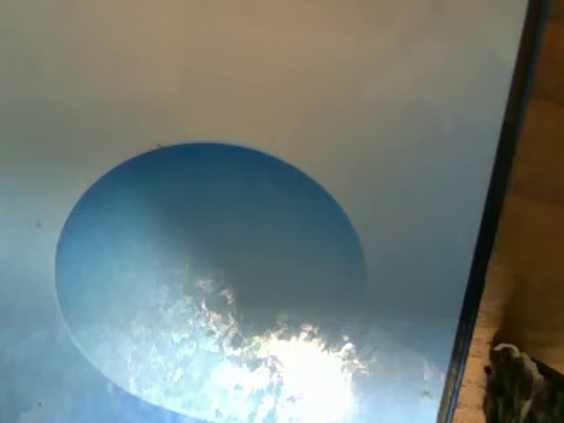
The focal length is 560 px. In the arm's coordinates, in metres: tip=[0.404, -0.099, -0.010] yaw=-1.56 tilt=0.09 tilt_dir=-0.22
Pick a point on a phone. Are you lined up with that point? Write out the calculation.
Phone: pixel (221, 71)
Where the gripper would land: (236, 389)
Offset right in the image ≈ -0.002 m
Offset up in the image ≈ 0.054 m
Image right, in the arm's axes = (cos(yaw), sin(yaw)) = (cos(-1.56), sin(-1.56)) = (0.011, -1.000)
Image up, in the arm's axes = (-sin(yaw), cos(yaw)) = (1.000, 0.011)
Move = offset right × image right + offset up × image up = -0.002 × (0.011, -1.000) + 0.054 × (1.000, 0.011) = (0.054, 0.003) m
New position = tip + move = (0.404, -0.099) + (0.054, 0.003) = (0.458, -0.096) m
Distance to move = √(0.054² + 0.003²) = 0.054 m
Lined up (within 0.02 m)? 0.054 ≥ 0.02, so no
